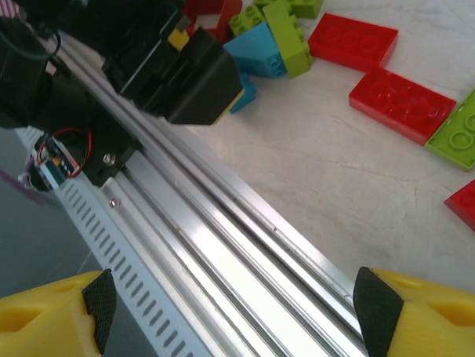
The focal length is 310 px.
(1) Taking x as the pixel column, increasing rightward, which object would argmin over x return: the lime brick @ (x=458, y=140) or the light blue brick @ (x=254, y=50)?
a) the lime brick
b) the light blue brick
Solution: b
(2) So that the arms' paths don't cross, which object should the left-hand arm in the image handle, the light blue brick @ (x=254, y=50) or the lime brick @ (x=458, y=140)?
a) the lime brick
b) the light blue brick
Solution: b
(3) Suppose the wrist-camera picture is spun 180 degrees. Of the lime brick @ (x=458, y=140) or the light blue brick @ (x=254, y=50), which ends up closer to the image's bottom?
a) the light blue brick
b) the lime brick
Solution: a
